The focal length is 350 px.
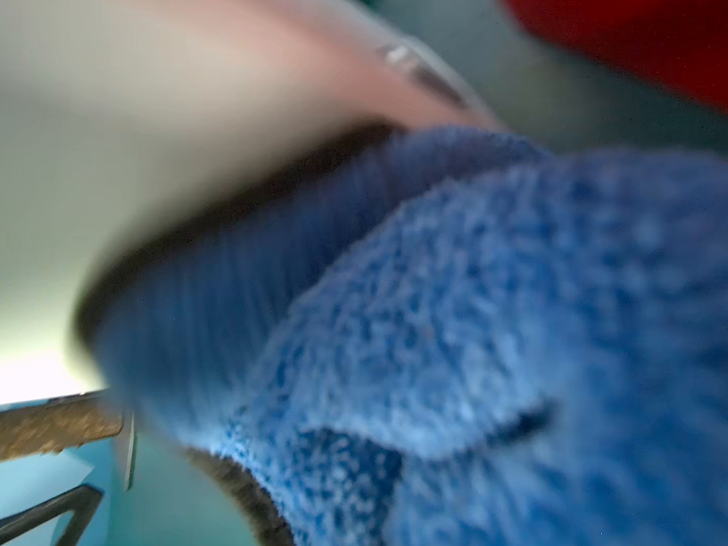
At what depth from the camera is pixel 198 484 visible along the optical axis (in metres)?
0.313

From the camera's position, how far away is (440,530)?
0.162 feet

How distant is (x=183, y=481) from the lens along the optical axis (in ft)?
1.117

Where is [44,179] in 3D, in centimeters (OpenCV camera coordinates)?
(-4.4, -1.2, 5.2)

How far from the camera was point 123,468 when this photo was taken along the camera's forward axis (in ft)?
1.694

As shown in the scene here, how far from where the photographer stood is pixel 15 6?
0.042 metres

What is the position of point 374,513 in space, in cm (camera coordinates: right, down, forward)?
(0.2, 3.6, 5.8)

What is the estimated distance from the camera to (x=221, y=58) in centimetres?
4.9

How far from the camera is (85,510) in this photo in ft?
0.796

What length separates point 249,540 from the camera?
0.241 metres

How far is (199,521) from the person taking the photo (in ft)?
1.009

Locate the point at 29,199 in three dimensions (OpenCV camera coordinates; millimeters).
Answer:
(-46, -10, 53)
